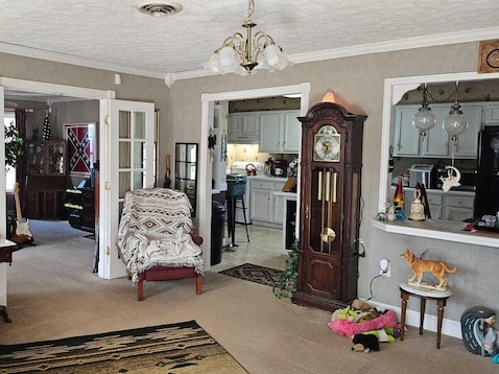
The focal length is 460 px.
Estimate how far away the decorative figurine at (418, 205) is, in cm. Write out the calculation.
Opposite edges: (415, 189), (420, 221)
Actual span ≈ 28.6 cm
Span in pixels = sqrt((420 - 415)^2 + (221 - 189)^2) = 32 px
Distance from the camera = focal length * actual span / span in pixels = 460 * 28.6 / 32 = 411.1 cm
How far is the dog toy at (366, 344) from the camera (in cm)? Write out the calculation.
Opposite edges: (352, 342), (379, 342)
Actual span ≈ 20.8 cm
Span in pixels = 379 - 352 = 27 px
Distance from the camera = focal length * actual span / span in pixels = 460 * 20.8 / 27 = 354.4 cm
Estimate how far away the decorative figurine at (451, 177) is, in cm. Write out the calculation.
Opposite edges: (447, 165), (447, 191)
Actual span ≈ 23.4 cm
Span in pixels = 191 - 165 = 26 px
Distance from the camera = focal length * actual span / span in pixels = 460 * 23.4 / 26 = 414.0 cm
